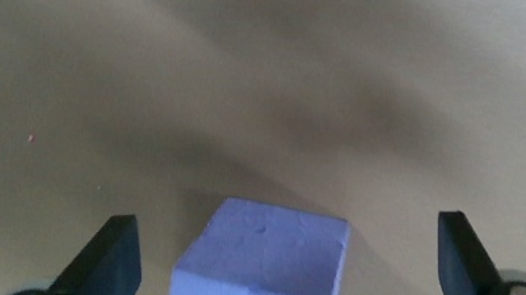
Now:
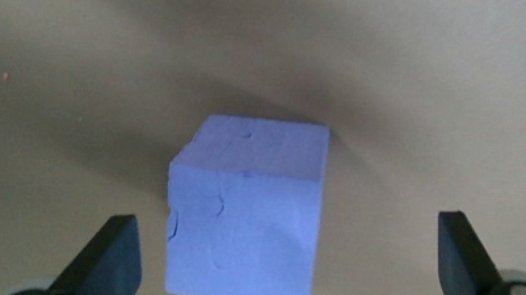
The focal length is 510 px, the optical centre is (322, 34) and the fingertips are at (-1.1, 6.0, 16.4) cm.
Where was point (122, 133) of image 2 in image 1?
[138, 206]
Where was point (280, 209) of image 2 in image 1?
out of view
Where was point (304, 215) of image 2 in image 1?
out of view
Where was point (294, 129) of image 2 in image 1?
[312, 224]
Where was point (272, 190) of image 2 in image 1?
out of view
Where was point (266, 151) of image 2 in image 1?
[278, 255]
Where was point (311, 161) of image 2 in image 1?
[324, 273]
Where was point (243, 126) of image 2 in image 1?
[258, 216]
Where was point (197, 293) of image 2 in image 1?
out of view
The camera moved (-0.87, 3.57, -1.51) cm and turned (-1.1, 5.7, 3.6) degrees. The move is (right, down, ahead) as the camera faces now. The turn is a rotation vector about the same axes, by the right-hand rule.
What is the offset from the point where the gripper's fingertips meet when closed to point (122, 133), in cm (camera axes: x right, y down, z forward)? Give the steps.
In image 1: (138, 206)
Lens distortion: small
Corrected for the turn = (138, 206) rotated by (1.1, -5.7, -3.6) degrees = (91, 215)
Shift in y = 215 − 133 = 82 px
Pixels from centre = 215 − 34 = 181 px
Depth = (focal length × move down − pixels from centre × move ahead) ÷ shift = (510 × 3.57 − 181 × (-1.51)) ÷ 82 = (1820.7 − (-273.31)) ÷ 82 = 2094.01 ÷ 82 = 25.5 cm
Right of the camera = (x − centre x) × depth ÷ focal length = (122 − 322) × 25.5 ÷ 510 = -10.0 cm
Down from the camera = (y − centre y) × depth ÷ focal length = (133 − 34) × 25.5 ÷ 510 = 5.0 cm
From the fingertips = (right, down, depth) − fingertips = (-10.0, 5.0, 25.5) − (-1.1, 6.0, 16.4) = (-8.9, -1.0, 9.1) cm
Is that point where the fingertips would close? no
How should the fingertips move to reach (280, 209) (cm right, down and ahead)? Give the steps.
In image 1: out of view, so can't triangulate
Depth ≈ 19.5 cm
Right of the camera = (x − centre x) × depth ÷ focal length = (280 − 322) × 19.5 ÷ 510 = -1.6 cm
Down from the camera = (y − centre y) × depth ÷ focal length = (209 − 34) × 19.5 ÷ 510 = 6.7 cm
From the fingertips = (right, down, depth) − fingertips = (-1.6, 6.7, 19.5) − (-1.1, 6.0, 16.4) = (-0.5, 0.7, 3.1) cm
Is that point where the fingertips would close? no
